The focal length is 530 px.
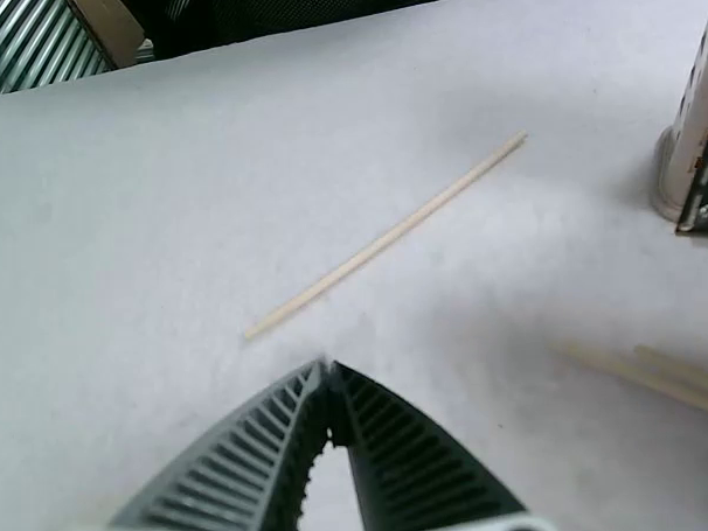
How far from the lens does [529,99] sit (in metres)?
0.320

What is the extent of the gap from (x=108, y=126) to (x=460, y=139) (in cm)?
25.9

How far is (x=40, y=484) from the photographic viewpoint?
0.231m

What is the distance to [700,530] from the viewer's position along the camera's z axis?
17.3 centimetres

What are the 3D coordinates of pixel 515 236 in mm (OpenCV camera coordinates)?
(80, -14, 261)

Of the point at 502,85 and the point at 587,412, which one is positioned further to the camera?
the point at 502,85

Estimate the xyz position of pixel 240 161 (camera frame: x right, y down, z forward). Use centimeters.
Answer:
(-7.3, -6.7, 33.9)

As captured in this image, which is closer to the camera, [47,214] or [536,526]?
[536,526]

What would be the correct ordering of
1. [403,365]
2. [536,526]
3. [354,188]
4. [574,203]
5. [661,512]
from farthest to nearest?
[354,188], [574,203], [403,365], [661,512], [536,526]

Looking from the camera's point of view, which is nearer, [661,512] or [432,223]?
[661,512]

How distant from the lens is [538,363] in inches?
8.64

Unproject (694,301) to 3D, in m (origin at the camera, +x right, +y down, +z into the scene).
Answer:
(0.144, 0.015, 0.222)

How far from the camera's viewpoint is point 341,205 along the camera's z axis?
0.297 meters

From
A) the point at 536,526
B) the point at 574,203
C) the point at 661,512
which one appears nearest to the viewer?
the point at 536,526

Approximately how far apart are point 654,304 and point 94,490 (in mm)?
252

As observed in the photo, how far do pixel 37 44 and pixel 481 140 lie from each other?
2.649 ft

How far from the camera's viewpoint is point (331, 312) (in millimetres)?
255

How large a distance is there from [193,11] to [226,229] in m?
0.460

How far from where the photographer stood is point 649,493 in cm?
18.3

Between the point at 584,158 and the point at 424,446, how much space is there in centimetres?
23.3

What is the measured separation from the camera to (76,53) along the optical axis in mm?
928

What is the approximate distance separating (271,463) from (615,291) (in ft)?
0.624

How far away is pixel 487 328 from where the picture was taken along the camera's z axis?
0.234 meters
